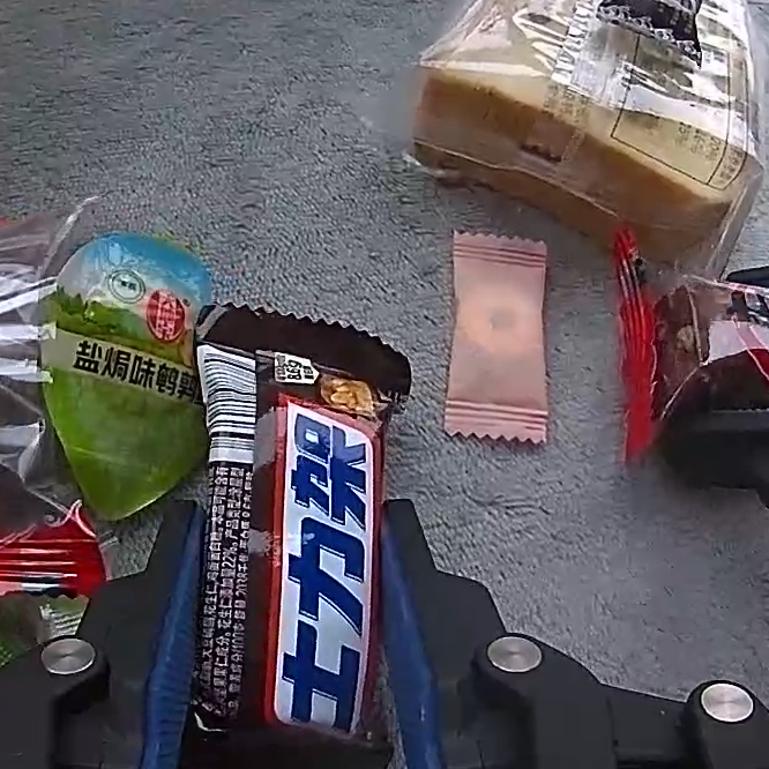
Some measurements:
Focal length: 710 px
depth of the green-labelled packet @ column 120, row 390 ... 0.117 meters
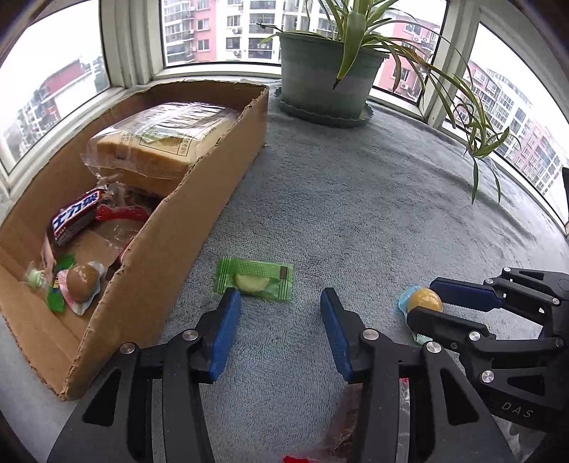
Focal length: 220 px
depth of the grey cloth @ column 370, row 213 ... 0.170 meters
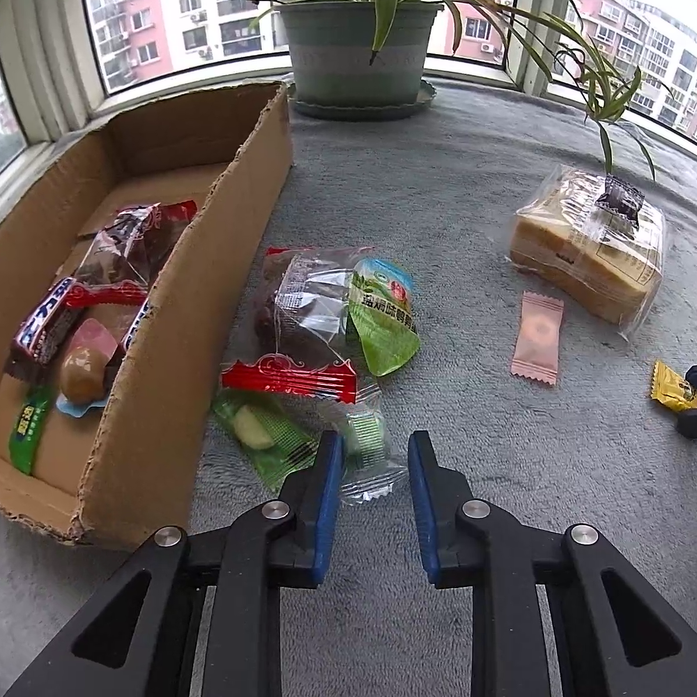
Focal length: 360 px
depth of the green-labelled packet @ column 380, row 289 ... 0.139 meters
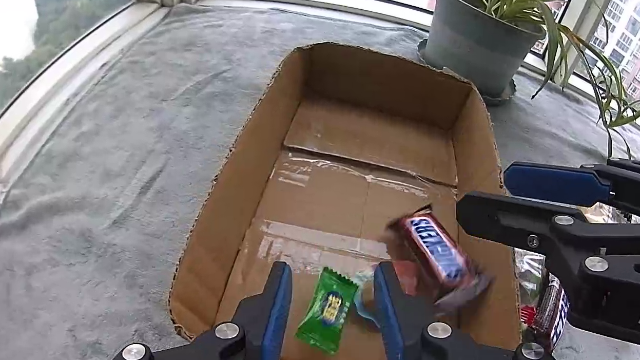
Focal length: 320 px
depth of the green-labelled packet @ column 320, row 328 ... 0.151 meters
